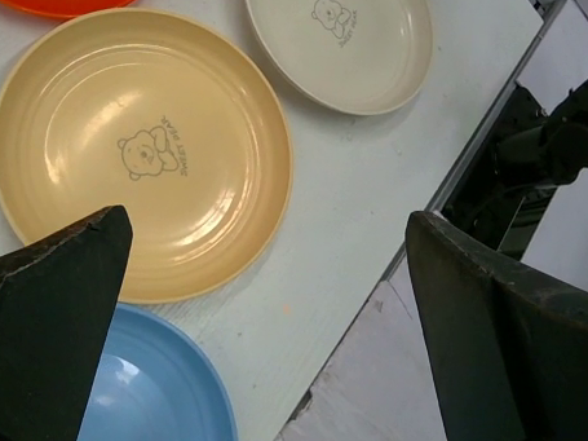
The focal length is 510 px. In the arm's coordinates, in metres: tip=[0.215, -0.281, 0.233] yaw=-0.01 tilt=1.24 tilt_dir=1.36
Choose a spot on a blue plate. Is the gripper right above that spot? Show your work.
Blue plate: pixel (159, 411)
Going straight down, the gripper lands at: (117, 274)
Gap right in the picture ≈ 0.034 m
Gap up in the picture ≈ -0.083 m
Picture right, in the arm's axes = (cos(yaw), sin(yaw)) = (cos(-0.01), sin(-0.01)) = (1.000, -0.010)
Picture up, in the arm's axes = (-sin(yaw), cos(yaw)) = (0.010, 1.000)
Move = gap right * picture right + gap up * picture up = 0.034 * (1.000, -0.010) + (-0.083) * (0.010, 1.000) = (0.033, -0.083) m
New position = tip + move = (0.215, -0.281) + (0.033, -0.083) = (0.248, -0.364) m
Length of the move = sqrt(0.033^2 + (-0.083)^2) = 0.089 m
Lined up (within 0.02 m)? 0.089 >= 0.02, so no
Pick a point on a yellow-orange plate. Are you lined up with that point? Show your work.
Yellow-orange plate: pixel (131, 107)
Going straight down, the gripper lands at: (117, 274)
Gap right in the picture ≈ -0.003 m
Gap up in the picture ≈ 0.113 m
Picture right, in the arm's axes = (cos(yaw), sin(yaw)) = (cos(-0.01), sin(-0.01)) = (1.000, -0.010)
Picture up, in the arm's axes = (-sin(yaw), cos(yaw)) = (0.010, 1.000)
Move = gap right * picture right + gap up * picture up = -0.003 * (1.000, -0.010) + 0.113 * (0.010, 1.000) = (-0.002, 0.113) m
New position = tip + move = (0.215, -0.281) + (-0.002, 0.113) = (0.213, -0.168) m
Length of the move = sqrt((-0.002)^2 + 0.113^2) = 0.113 m
Lined up (within 0.02 m)? 0.113 >= 0.02, so no
